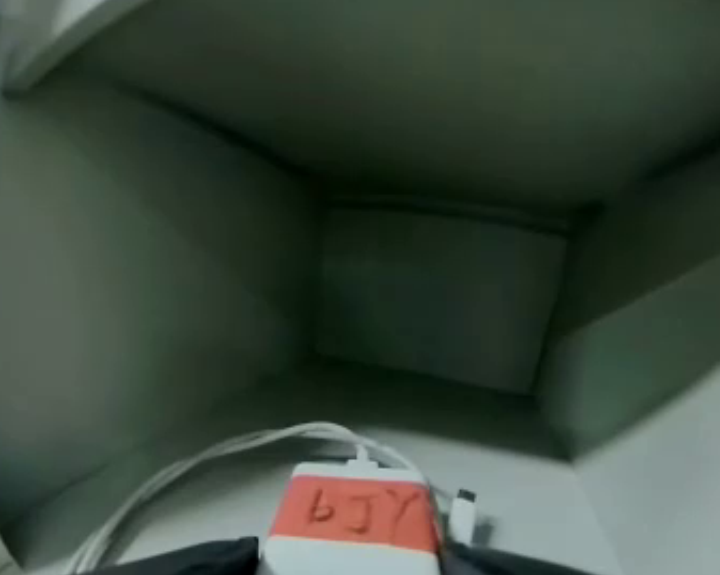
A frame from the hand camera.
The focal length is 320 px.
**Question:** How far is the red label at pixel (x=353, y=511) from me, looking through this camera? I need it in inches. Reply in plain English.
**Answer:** Measured from the camera, the red label at pixel (x=353, y=511) is 3.3 inches away.

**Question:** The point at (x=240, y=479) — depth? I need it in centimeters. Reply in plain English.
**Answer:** Measured from the camera, the point at (x=240, y=479) is 15.2 centimeters away.

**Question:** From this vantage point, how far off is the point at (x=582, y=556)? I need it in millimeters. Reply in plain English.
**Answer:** The estimated depth of the point at (x=582, y=556) from the camera is 112 millimeters.

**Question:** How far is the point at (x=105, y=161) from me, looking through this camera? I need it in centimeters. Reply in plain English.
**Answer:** The depth of the point at (x=105, y=161) is 14.3 centimeters.

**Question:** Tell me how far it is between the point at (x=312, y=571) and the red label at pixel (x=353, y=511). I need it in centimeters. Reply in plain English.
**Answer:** The actual distance between the point at (x=312, y=571) and the red label at pixel (x=353, y=511) is close to 2.5 centimeters.

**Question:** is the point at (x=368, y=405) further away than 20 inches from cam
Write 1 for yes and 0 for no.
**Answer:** 0

